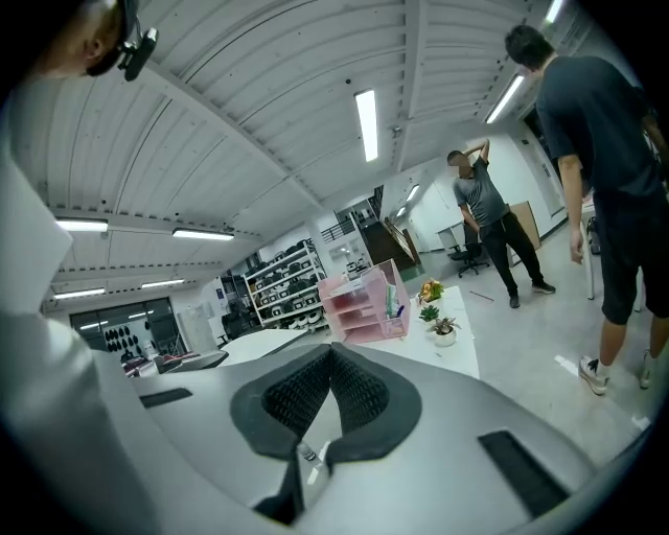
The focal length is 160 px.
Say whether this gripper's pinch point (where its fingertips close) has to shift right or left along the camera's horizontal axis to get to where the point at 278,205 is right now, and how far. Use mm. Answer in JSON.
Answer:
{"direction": "left", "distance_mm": 1154}

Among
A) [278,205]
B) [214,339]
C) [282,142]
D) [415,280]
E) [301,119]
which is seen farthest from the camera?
[214,339]

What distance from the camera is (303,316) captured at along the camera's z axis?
3698mm

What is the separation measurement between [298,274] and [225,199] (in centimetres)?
213.5

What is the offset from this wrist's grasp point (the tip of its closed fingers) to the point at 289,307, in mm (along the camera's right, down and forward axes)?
(-1077, 1025, 3644)

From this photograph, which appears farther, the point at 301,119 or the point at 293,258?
the point at 293,258

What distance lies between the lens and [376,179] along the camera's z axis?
3365mm

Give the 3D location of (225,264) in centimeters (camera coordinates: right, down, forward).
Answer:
(-347.3, 2.5, 453.2)

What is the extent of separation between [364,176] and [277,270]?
3121mm

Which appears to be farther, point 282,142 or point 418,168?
point 418,168

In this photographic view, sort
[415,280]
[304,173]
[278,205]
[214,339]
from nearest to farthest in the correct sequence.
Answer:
1. [304,173]
2. [278,205]
3. [415,280]
4. [214,339]

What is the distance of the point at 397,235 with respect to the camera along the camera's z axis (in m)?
5.173

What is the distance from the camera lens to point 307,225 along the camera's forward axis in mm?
3824

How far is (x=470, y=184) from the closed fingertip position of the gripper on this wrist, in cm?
199.7

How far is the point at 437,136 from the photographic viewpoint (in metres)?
2.421

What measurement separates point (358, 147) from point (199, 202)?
2.763 metres

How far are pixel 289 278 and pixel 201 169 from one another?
2.748m

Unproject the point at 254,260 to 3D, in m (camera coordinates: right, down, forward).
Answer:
(-2.601, -0.114, 4.932)

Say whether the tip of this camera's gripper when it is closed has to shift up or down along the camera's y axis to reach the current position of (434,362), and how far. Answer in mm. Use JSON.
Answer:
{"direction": "down", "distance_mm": 216}

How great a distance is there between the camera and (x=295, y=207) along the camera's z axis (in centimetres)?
355.4

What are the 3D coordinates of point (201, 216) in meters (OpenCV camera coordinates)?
(-2.348, -0.845, 2.279)

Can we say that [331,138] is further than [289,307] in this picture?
No

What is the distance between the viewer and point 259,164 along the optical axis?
192.9cm

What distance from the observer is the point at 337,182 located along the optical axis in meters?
3.214

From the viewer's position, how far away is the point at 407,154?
9.416ft

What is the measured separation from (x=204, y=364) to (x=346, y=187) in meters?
3.943

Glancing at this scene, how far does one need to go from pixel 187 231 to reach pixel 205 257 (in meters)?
2.248
